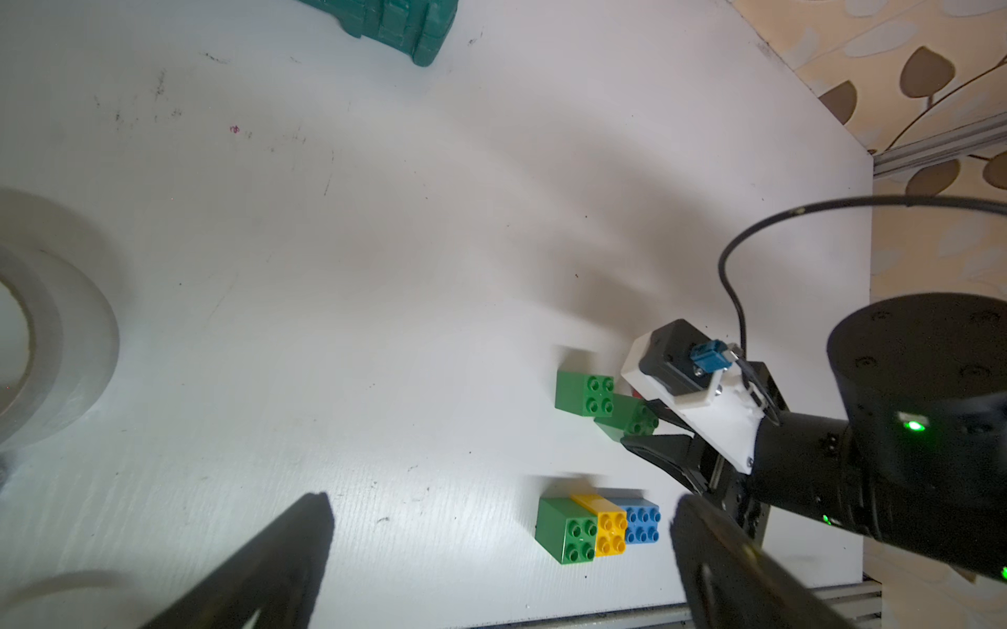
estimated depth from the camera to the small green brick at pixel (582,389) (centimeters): 28.5
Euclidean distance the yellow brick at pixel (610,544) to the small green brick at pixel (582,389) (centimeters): 11.7
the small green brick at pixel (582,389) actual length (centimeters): 4.6
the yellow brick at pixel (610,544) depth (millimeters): 279
